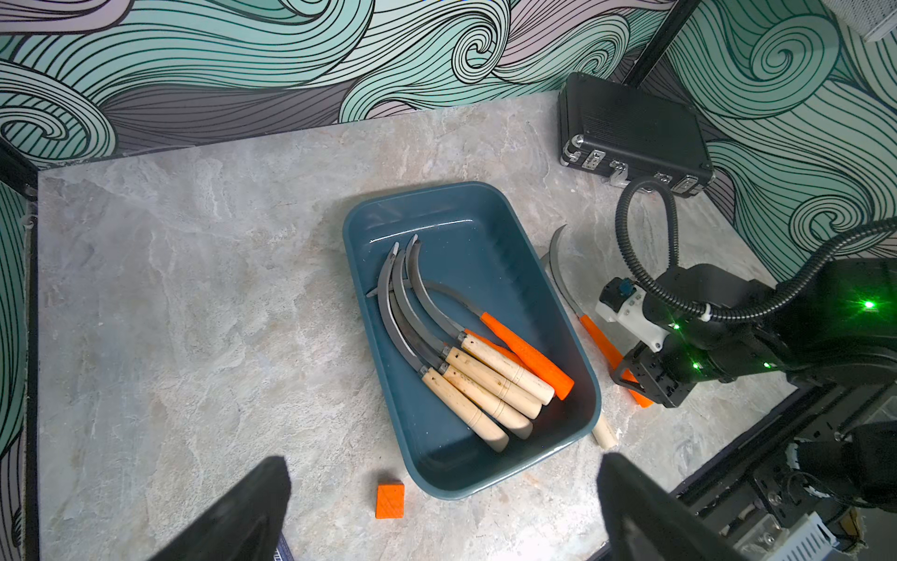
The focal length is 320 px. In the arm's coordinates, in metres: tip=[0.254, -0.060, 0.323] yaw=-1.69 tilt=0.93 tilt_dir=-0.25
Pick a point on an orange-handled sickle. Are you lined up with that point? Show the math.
Orange-handled sickle: pixel (599, 343)
Going straight down, the gripper lands at: (402, 450)
Error right in the picture ≈ 0.290 m
Error up in the picture ≈ 0.133 m
Picture right, in the arm's axes = (cos(yaw), sin(yaw)) = (cos(-1.69), sin(-1.69)) = (-0.119, -0.993)
Picture up, in the arm's axes = (-sin(yaw), cos(yaw)) = (0.993, -0.119)
Move = error right × picture right + error up × picture up = 0.290 × (-0.119, -0.993) + 0.133 × (0.993, -0.119) = (0.098, -0.304) m
Goal = tip + move = (0.254, -0.060) + (0.098, -0.304) = (0.352, -0.364) m
Distance to move = √(0.098² + (-0.304)²) = 0.319 m
Lined up (within 0.02 m)? 0.319 ≥ 0.02, so no
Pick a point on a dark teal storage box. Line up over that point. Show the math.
Dark teal storage box: pixel (466, 228)
Going straight down, the gripper lands at: (402, 450)
Error right in the picture ≈ 0.089 m
Error up in the picture ≈ 0.304 m
Picture right, in the arm's axes = (cos(yaw), sin(yaw)) = (cos(-1.69), sin(-1.69)) = (-0.119, -0.993)
Picture up, in the arm's axes = (-sin(yaw), cos(yaw)) = (0.993, -0.119)
Move = error right × picture right + error up × picture up = 0.089 × (-0.119, -0.993) + 0.304 × (0.993, -0.119) = (0.291, -0.125) m
Goal = tip + move = (0.254, -0.060) + (0.291, -0.125) = (0.545, -0.185) m
Distance to move = √(0.291² + (-0.125)²) = 0.317 m
Lined up already (within 0.02 m)? 0.317 ≥ 0.02, so no
